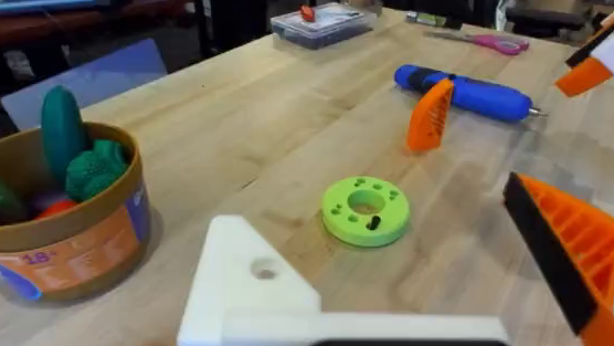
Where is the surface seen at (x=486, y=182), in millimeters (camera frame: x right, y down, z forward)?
(209, 12, 463)

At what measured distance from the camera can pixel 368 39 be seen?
84.4 centimetres

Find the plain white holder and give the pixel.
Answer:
(249, 290)

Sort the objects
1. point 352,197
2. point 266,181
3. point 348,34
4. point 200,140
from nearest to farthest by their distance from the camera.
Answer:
1. point 352,197
2. point 266,181
3. point 200,140
4. point 348,34

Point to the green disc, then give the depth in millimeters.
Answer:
(367, 209), 419 millimeters

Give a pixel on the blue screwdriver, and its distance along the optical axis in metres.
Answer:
(466,91), 0.574 metres

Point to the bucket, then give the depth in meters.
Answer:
(57,234), 0.284 meters

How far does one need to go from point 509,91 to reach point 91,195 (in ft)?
1.726

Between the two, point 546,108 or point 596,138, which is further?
point 546,108

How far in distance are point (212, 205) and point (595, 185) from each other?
0.439 m

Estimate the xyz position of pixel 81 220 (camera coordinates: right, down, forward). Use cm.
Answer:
(-15.9, 3.4, 28.9)

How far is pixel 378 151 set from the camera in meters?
0.512

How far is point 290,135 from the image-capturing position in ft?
1.778

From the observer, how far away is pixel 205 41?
2.928 metres

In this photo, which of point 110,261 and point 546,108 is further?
point 546,108

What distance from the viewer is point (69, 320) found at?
0.324 meters

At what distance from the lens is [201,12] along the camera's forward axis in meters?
2.808

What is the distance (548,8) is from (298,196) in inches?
53.60

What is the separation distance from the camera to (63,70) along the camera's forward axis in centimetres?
140.9

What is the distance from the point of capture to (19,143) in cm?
36.0

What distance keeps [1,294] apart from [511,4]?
1529mm
